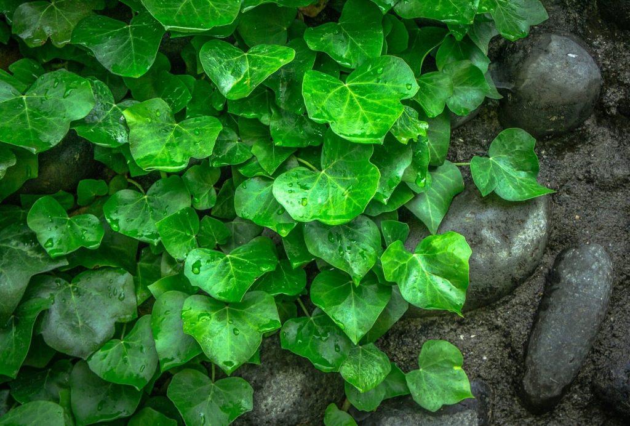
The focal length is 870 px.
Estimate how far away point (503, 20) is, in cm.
66.6
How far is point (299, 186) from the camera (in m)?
0.615
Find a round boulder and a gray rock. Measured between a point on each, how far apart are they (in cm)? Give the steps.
Round boulder: at (548, 85), depth ≈ 68.0 cm
Gray rock: at (566, 324), depth ≈ 67.4 cm
Gap across the image ≈ 18.6 cm
Depth gap = 68.0 - 67.4 = 0.6 cm
Total distance = sqrt(gap across the image^2 + depth gap^2) = sqrt(18.6^2 + 0.6^2) = 18.6 cm
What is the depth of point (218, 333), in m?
0.612
